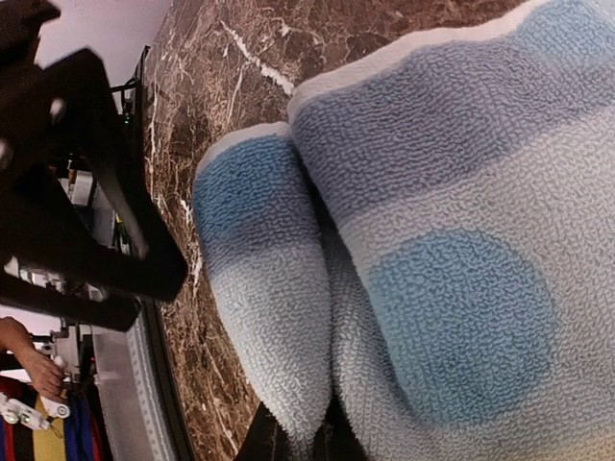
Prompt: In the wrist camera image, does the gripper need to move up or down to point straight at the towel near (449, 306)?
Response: Up.

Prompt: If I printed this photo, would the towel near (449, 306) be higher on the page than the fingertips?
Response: Yes.

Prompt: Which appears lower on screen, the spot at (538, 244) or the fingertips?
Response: The fingertips.

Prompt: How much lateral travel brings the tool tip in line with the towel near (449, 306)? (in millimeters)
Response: Right 33 mm.

